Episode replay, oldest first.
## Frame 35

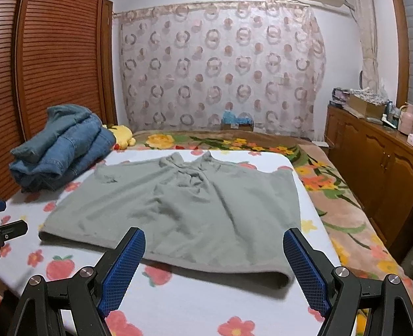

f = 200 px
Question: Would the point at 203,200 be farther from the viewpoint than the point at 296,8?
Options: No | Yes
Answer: No

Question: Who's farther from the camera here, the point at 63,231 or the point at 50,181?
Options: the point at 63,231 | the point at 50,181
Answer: the point at 50,181

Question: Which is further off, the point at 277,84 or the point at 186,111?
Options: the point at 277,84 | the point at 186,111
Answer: the point at 186,111

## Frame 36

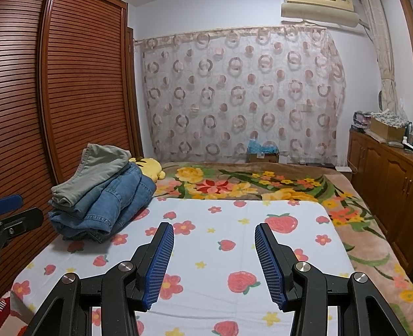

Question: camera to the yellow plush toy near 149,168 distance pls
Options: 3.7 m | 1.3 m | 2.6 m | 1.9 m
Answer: 1.3 m

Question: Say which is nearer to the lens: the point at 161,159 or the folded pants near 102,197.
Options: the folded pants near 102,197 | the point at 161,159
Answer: the folded pants near 102,197

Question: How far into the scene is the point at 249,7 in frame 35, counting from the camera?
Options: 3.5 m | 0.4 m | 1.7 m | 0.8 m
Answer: 1.7 m

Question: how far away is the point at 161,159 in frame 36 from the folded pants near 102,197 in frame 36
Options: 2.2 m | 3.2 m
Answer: 2.2 m

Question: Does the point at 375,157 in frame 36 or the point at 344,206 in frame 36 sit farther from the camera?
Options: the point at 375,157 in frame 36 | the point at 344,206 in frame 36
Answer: the point at 375,157 in frame 36

